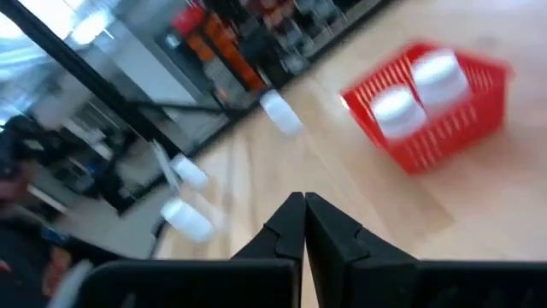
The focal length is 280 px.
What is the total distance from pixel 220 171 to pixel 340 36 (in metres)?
0.445

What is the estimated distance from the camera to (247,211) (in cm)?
41.6

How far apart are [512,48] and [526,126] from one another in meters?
0.132

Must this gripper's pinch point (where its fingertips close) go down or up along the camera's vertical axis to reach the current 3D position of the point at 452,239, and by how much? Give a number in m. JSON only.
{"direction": "down", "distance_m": 0.044}

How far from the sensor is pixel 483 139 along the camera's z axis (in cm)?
24.7

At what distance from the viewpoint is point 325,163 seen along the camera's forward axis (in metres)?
0.376

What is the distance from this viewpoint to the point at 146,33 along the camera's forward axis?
355.6cm

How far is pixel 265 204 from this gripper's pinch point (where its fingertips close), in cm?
29.7

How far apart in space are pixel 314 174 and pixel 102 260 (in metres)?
1.102

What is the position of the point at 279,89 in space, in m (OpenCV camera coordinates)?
(0.012, -0.174, 0.723)

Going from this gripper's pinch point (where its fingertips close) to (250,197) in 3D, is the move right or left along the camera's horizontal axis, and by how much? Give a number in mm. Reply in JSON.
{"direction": "left", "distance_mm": 48}

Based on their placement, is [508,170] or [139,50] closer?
[508,170]

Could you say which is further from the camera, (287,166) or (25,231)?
(25,231)

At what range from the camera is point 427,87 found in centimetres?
24.1

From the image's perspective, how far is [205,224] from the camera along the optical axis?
43.5 centimetres

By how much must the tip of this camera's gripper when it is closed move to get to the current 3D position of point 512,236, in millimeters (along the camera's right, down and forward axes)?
(148, 35, 73)

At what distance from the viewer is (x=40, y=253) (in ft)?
3.421

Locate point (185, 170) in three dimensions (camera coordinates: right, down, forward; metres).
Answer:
(-0.186, 0.031, 0.581)

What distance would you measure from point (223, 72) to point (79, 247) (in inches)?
84.04

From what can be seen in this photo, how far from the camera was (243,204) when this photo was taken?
1.444 ft

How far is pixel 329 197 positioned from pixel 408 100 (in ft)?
0.457

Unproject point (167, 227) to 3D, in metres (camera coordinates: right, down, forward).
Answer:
(-0.223, 0.148, 0.573)

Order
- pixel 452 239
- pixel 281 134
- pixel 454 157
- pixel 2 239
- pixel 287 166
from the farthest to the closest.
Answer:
pixel 2 239 → pixel 281 134 → pixel 287 166 → pixel 454 157 → pixel 452 239

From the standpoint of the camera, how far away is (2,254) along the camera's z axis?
0.963m

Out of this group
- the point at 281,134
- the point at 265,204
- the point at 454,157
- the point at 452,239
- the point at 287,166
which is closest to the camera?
the point at 452,239

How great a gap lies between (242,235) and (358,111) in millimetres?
227
